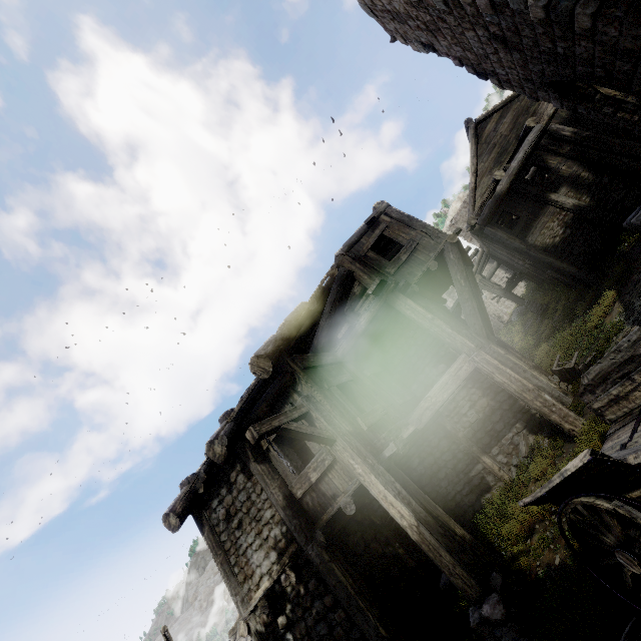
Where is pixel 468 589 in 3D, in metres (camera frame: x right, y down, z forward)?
(1.91, 3.47, 4.14)

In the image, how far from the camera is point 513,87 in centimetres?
1078

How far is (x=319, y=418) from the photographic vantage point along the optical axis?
209 inches

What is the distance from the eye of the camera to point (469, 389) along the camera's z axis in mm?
9602

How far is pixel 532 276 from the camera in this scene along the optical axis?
2564cm

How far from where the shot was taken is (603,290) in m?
11.2

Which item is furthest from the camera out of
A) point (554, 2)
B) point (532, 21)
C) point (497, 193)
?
point (497, 193)

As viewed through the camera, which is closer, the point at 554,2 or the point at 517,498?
the point at 554,2

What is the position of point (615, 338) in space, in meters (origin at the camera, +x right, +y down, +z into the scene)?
(7.46, 0.44, 8.10)

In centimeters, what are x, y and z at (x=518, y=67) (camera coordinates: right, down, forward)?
(562, -719, 911)

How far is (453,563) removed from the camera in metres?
4.23

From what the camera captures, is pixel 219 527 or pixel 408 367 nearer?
pixel 219 527

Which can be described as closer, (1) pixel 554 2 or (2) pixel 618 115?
(1) pixel 554 2

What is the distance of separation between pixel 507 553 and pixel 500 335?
29.9 m

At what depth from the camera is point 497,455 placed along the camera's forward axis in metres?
9.14

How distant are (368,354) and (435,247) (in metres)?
4.13

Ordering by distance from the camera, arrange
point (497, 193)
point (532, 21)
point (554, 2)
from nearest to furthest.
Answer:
1. point (554, 2)
2. point (532, 21)
3. point (497, 193)

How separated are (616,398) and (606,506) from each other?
6.02 ft

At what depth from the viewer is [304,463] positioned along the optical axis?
1190 centimetres

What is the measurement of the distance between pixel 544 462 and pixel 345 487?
4531 millimetres

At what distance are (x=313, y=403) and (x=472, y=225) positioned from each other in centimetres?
1372

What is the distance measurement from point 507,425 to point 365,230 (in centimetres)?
765

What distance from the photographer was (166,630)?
14469 mm
